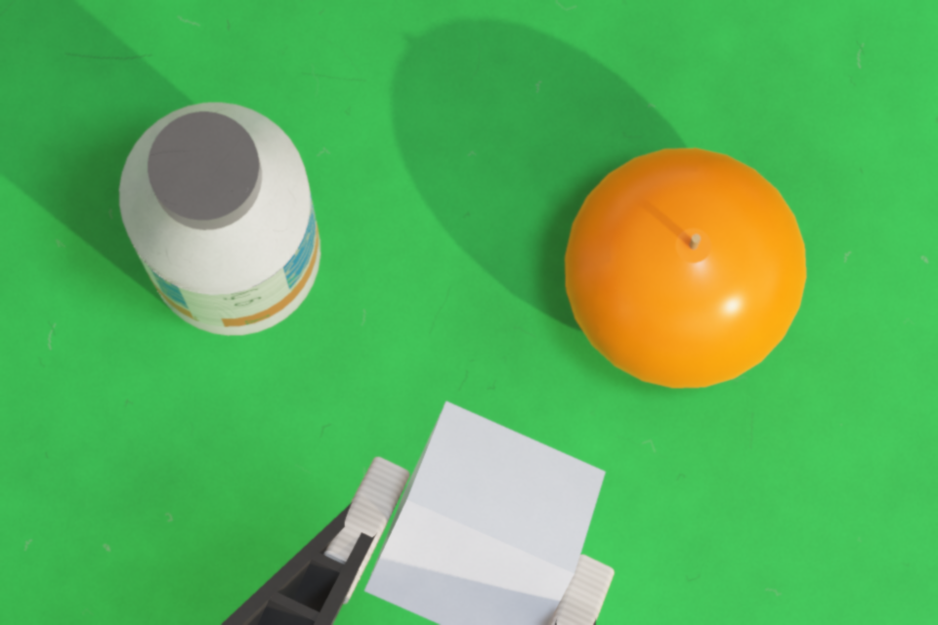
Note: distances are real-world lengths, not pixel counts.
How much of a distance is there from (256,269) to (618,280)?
10.4cm

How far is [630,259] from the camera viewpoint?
854 millimetres

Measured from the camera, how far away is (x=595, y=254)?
0.861 metres

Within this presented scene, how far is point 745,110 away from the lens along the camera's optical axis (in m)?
0.925

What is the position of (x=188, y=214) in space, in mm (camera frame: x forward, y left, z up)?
(801, 75, 26)

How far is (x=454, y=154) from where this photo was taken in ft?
3.025

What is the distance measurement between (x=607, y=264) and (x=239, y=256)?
10.7 cm

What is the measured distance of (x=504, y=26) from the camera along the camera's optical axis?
92.9 centimetres

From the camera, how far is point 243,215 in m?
0.814

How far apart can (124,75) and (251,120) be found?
0.341ft

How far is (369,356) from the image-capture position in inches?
35.85

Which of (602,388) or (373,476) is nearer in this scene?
(373,476)

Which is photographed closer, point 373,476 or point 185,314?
point 373,476

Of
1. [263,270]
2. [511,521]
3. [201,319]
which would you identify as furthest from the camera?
[201,319]

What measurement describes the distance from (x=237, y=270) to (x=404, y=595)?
0.577ft

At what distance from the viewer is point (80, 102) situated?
36.39 inches

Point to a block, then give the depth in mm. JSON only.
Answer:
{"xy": [486, 526], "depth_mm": 667}

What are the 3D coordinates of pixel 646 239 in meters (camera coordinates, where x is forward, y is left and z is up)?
(0.853, -0.050, 0.021)
